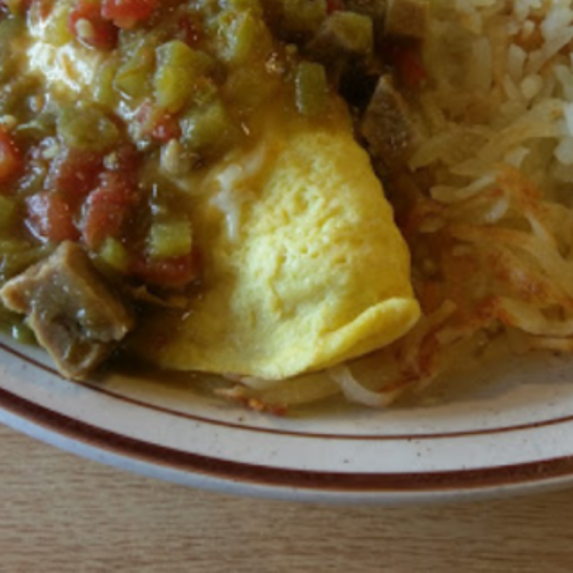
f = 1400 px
Estimate the true distance between point 281,11 and the omelet near 274,245.
Options: 2.7 inches | 3.8 inches
2.7 inches
Estimate depth: the omelet near 274,245.
Options: 14.8 inches | 7.5 inches
14.8 inches
What distance separates point 143,150 from the camera?
Options: 7.8 inches | 15.1 inches | 4.1 inches
15.1 inches
I'd like the distance from the camera to point 339,209.
Options: 14.9 inches | 7.3 inches
14.9 inches
From the camera, how far is point 281,11?
Options: 25.0 inches | 39.7 inches | 15.7 inches | 63.1 inches
15.7 inches
What's the depth to point 76,336?
Options: 49.5 inches | 26.6 inches | 14.4 inches | 91.8 inches
14.4 inches
